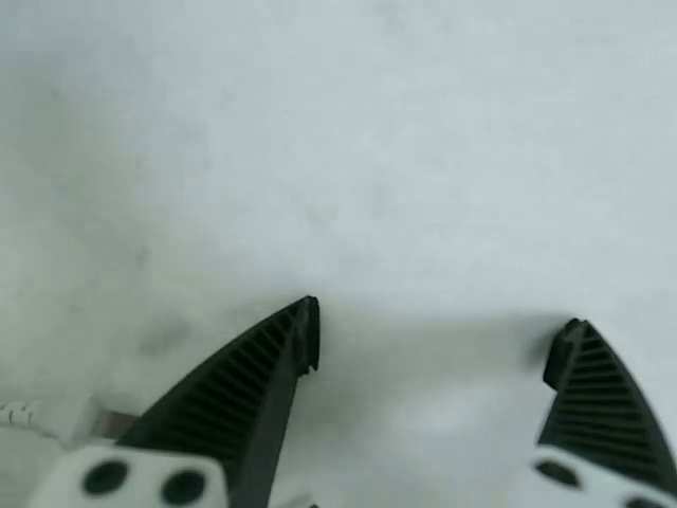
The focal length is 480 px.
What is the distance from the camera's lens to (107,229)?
0.13 meters

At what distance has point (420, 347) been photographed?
126mm

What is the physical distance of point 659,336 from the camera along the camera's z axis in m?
0.12

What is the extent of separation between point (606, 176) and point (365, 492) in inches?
4.16

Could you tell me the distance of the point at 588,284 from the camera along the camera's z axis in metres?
0.12

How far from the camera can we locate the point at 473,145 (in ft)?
0.37

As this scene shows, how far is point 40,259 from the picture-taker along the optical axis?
5.09 inches

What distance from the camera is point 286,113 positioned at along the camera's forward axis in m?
0.12

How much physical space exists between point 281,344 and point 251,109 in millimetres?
57

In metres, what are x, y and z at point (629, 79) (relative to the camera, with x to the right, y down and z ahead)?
(0.064, -0.039, 0.108)

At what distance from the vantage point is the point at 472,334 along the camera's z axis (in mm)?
124

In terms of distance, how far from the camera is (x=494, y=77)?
11.0 centimetres

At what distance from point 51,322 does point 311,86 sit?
3.79 inches

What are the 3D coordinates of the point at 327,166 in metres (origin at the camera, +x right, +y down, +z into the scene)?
(-0.005, -0.022, 0.118)

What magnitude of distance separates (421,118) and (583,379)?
67 mm

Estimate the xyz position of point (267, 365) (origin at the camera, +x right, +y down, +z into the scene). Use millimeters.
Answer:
(-17, 24, 104)

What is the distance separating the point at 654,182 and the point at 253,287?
101 mm

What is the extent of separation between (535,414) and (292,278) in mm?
74
